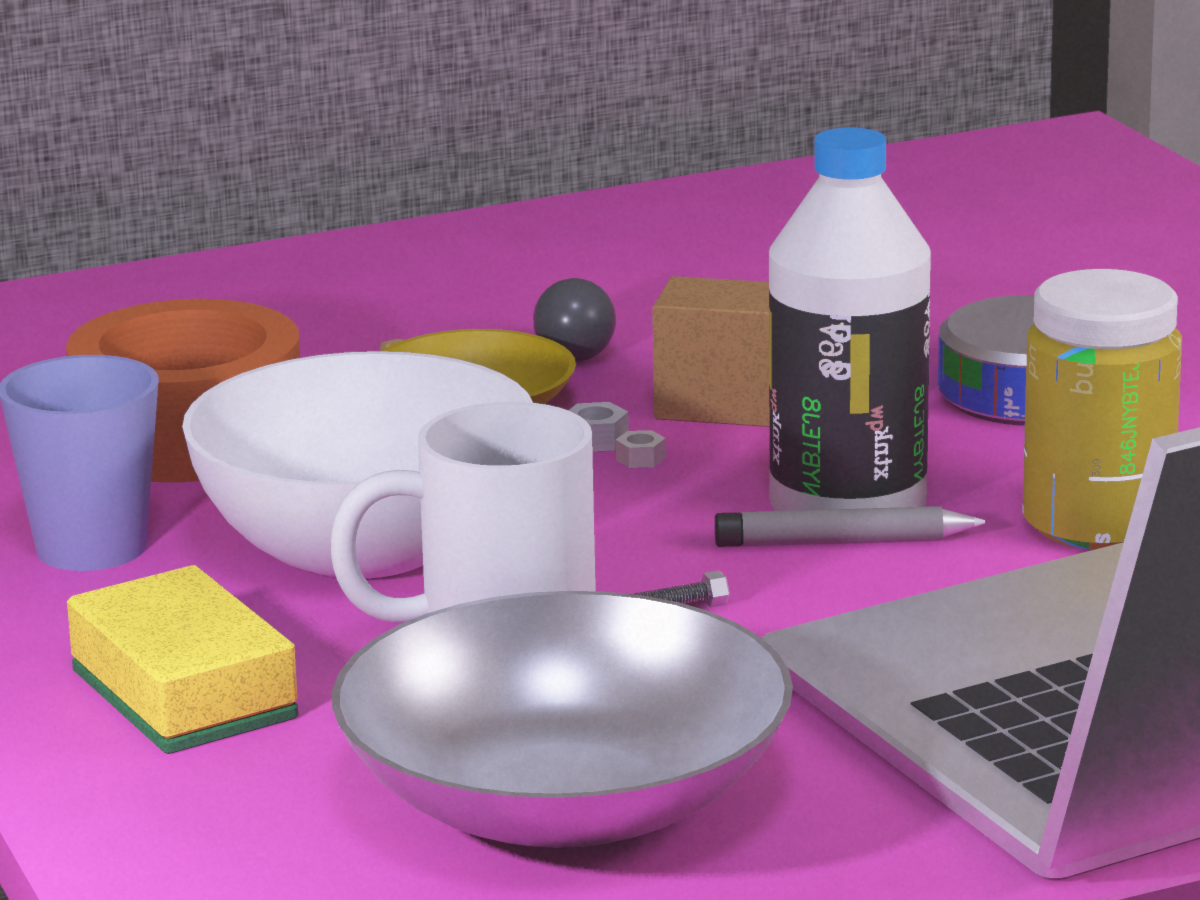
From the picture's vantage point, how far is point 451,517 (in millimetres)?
1448

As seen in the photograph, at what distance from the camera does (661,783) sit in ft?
4.26

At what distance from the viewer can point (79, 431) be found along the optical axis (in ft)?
5.07

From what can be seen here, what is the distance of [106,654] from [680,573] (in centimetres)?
25.4

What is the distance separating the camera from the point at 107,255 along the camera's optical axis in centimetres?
201.0

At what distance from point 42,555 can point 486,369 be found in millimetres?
206

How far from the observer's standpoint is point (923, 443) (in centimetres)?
160.6

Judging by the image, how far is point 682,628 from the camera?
142.8 centimetres

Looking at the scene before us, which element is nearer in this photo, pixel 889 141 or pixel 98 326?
pixel 98 326

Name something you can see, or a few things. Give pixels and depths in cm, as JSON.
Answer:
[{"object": "bowl", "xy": [562, 713], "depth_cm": 142.8}, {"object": "bolt", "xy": [693, 592], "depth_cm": 152.8}]

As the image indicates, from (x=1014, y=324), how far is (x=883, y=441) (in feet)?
0.54

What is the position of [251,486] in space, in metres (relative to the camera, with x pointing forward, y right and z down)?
(1.518, -0.142, 0.015)

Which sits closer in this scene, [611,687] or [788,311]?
[611,687]

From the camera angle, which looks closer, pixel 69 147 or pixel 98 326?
pixel 98 326

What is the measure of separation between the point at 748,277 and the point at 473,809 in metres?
0.64

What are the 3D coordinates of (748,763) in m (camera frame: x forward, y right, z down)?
(1.329, 0.053, 0.112)

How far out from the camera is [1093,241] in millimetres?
1931

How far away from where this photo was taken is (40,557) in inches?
62.52
